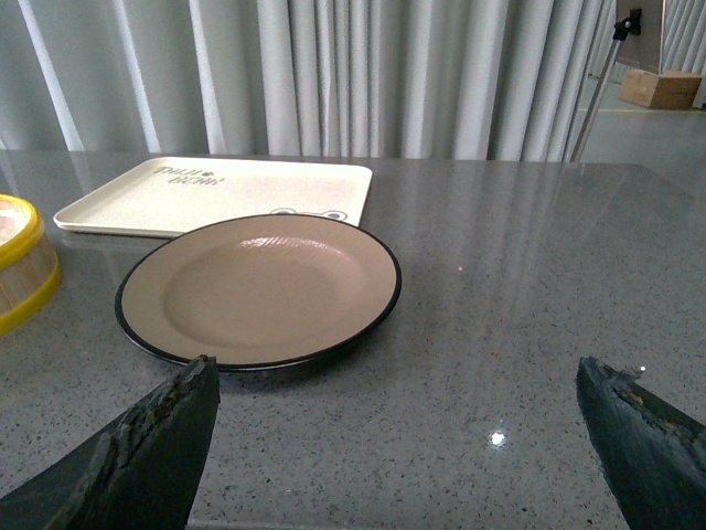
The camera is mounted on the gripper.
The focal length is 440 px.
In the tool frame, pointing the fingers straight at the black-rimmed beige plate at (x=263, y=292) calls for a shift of 8.9 cm to the left and 14.3 cm down.
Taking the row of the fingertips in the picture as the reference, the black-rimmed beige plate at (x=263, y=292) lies above it.
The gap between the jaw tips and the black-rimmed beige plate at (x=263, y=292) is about 30.5 cm.
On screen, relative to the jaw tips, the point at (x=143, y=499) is lower.
